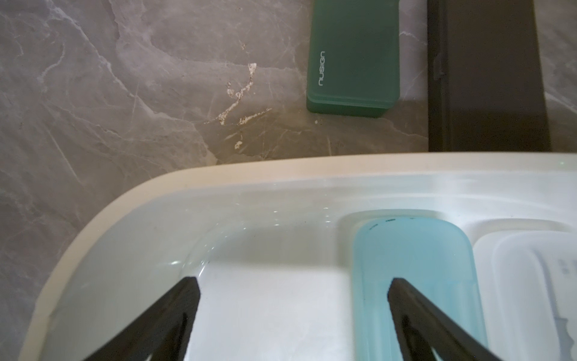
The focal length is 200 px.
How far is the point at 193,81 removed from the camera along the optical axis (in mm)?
179

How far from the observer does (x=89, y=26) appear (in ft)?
0.626

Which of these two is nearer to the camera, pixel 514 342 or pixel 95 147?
pixel 514 342

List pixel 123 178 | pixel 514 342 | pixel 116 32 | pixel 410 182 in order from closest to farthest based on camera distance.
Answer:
pixel 410 182 → pixel 514 342 → pixel 123 178 → pixel 116 32

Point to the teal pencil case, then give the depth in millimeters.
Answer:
(415, 250), 132 millimeters

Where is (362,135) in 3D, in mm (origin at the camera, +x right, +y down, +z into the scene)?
(61, -31, 170)

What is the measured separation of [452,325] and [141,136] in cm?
22.2

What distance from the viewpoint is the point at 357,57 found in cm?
15.6

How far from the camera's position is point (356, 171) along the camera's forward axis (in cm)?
8.0

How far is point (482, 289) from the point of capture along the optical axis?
13.8 centimetres

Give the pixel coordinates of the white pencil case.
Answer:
(530, 281)

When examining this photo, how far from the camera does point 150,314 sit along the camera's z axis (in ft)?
0.238

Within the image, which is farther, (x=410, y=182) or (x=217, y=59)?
(x=217, y=59)

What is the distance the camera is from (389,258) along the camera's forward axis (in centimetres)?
13.3

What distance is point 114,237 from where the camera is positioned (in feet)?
0.269

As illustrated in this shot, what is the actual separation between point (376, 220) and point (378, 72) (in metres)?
0.104

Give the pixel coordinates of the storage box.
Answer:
(219, 178)

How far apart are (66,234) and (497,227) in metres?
0.322

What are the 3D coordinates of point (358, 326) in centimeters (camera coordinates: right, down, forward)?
(4.7, 9.8, 13.9)

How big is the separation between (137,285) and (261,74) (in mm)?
167
